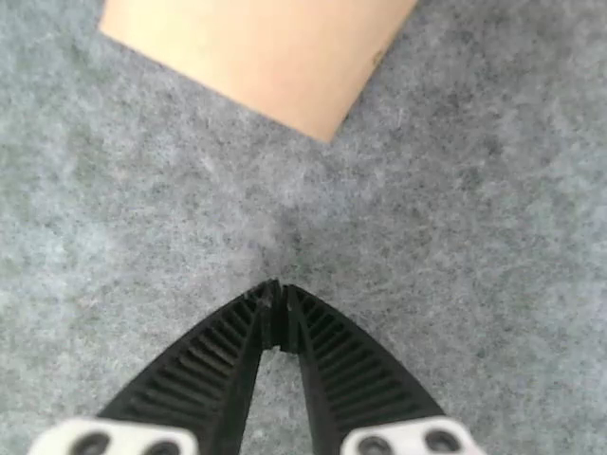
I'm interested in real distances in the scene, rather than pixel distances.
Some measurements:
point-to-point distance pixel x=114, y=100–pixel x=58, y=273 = 5.2cm
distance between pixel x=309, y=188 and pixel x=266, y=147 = 1.7cm
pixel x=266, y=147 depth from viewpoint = 12.2cm
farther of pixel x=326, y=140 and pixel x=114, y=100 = pixel x=114, y=100
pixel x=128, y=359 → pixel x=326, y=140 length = 8.8cm
